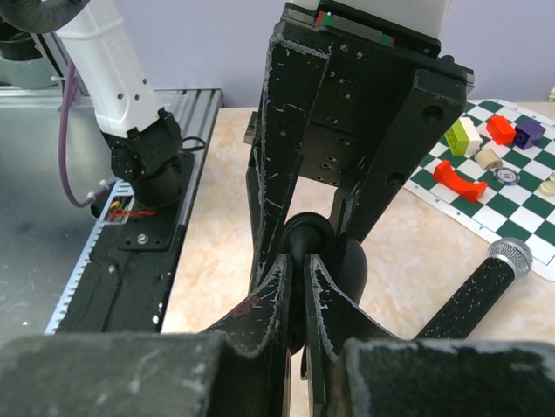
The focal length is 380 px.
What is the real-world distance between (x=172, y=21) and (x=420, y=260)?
1.943ft

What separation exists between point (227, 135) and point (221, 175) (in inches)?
4.05

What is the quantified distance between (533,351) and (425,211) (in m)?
0.539

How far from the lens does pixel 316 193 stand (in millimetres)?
576

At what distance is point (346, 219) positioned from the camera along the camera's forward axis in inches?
6.59

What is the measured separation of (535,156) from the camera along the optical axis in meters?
0.590

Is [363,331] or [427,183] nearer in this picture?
[363,331]

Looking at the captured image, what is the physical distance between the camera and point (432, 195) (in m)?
0.552

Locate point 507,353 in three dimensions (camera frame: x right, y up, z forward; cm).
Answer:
(2.0, -1.3, 3.1)

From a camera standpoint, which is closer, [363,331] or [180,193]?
[363,331]

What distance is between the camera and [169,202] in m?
0.570

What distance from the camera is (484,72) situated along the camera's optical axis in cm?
72.7

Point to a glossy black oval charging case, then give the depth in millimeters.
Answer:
[307, 232], 149 millimeters

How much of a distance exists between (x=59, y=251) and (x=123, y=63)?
10.81 inches

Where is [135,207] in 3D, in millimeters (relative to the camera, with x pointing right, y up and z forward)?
(-206, 1, 570)

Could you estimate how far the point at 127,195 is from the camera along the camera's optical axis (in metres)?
0.600

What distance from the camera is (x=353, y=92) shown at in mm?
150

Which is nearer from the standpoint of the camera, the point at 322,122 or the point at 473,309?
the point at 322,122

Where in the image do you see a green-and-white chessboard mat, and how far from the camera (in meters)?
(543, 174), 0.560 meters
